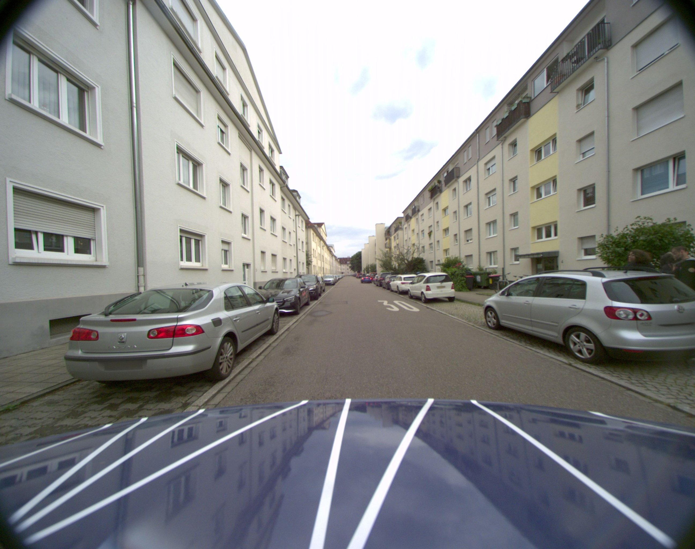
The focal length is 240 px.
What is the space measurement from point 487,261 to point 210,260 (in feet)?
74.1

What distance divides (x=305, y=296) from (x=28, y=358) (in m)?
7.60

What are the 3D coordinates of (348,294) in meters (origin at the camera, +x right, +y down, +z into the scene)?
(-0.04, 1.39, 19.85)

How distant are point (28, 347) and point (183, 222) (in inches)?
220

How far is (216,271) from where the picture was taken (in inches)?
448

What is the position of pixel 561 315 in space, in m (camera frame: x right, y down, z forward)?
(3.93, 0.71, 4.52)

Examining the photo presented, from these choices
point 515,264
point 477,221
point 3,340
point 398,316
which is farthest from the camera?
point 477,221

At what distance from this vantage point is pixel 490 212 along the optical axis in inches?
870

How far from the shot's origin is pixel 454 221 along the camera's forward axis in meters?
29.7

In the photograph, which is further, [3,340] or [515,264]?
[515,264]

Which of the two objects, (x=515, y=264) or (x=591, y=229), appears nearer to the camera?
(x=591, y=229)

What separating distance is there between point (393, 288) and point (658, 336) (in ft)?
54.7

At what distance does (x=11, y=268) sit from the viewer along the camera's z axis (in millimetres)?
4549

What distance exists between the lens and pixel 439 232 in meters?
34.5

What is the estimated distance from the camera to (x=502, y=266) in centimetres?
2063

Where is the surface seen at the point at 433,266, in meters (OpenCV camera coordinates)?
(13.13, -1.76, 38.07)

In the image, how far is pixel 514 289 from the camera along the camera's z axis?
595 cm

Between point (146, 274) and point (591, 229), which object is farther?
point (591, 229)

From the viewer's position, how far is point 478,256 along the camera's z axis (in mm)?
24341

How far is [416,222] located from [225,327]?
150 feet

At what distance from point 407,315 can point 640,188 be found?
480 inches

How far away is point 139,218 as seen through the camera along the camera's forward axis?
7290mm

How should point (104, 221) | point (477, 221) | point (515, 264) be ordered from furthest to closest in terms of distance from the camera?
point (477, 221) > point (515, 264) > point (104, 221)
